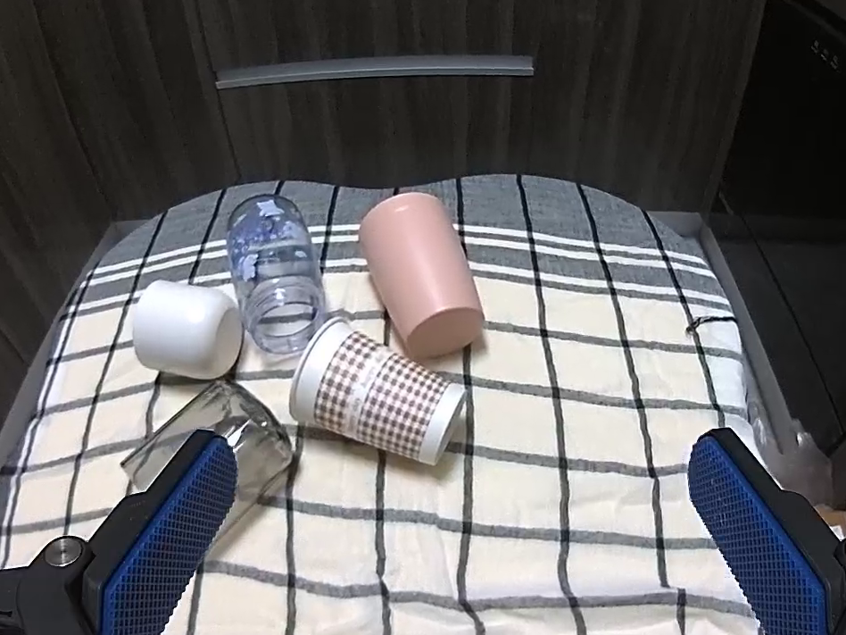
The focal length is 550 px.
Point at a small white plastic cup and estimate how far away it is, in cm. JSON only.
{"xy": [186, 330], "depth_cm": 34.2}
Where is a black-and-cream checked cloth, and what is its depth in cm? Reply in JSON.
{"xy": [543, 557], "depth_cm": 28.9}
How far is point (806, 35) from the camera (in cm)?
66.6
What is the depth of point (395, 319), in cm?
38.0
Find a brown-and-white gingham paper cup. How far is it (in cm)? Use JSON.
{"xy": [376, 394], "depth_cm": 30.9}
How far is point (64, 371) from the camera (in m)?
0.376
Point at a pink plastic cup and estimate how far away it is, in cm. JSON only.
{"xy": [423, 276], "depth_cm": 37.4}
